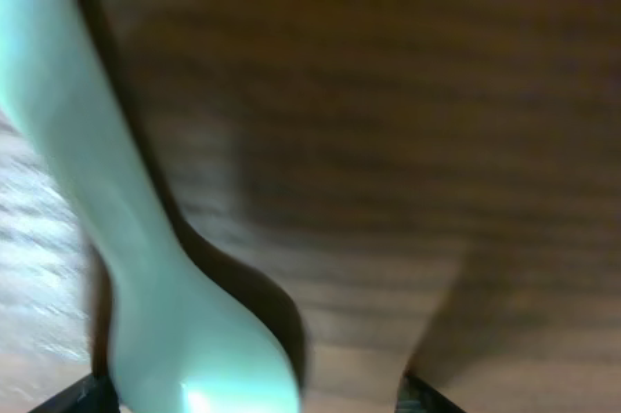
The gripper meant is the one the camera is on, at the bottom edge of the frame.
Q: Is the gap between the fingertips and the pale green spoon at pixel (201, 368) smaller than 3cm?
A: yes
